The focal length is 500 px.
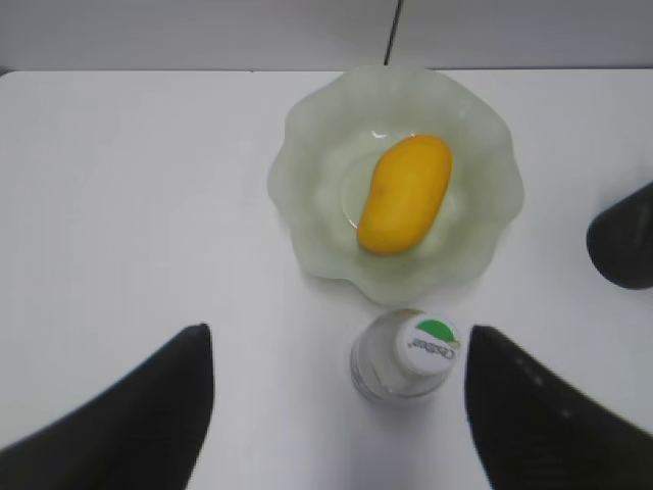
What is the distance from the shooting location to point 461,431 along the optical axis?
40.7 centimetres

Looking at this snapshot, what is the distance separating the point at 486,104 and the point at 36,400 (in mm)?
448

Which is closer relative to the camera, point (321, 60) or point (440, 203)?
point (440, 203)

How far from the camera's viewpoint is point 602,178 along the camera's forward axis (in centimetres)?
47.8

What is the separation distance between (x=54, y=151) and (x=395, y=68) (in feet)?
1.064

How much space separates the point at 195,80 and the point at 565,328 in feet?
1.359

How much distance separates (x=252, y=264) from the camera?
446mm

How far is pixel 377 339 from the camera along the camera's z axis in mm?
306

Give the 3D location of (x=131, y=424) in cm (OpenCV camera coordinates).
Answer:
(-3.0, 3.0, 7.8)

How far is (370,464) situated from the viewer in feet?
1.305

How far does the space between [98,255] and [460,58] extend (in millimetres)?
387

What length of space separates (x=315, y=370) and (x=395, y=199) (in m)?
0.156

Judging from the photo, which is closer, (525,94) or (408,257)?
(408,257)

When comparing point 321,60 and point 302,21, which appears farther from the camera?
point 321,60

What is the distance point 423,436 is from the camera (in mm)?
405

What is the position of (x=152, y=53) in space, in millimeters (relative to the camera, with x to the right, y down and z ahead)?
(-165, -165, 481)

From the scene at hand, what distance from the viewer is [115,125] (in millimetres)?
485

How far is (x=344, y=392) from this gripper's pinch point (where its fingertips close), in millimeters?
311

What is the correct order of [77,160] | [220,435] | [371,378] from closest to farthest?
[371,378] < [220,435] < [77,160]

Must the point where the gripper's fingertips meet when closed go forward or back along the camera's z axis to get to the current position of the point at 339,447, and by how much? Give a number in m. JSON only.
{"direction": "forward", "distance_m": 0.281}

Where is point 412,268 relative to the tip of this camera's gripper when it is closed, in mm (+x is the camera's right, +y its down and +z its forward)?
(70, 0, 301)

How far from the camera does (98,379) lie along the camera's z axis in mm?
413

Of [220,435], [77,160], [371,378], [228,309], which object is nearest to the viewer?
[371,378]

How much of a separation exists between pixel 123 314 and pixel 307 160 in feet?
0.675

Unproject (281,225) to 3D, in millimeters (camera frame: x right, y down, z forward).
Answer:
(-41, -2, 458)

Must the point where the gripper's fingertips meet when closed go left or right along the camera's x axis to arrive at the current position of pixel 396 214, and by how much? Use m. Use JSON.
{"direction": "right", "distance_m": 0.053}

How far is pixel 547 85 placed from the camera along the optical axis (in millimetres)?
507
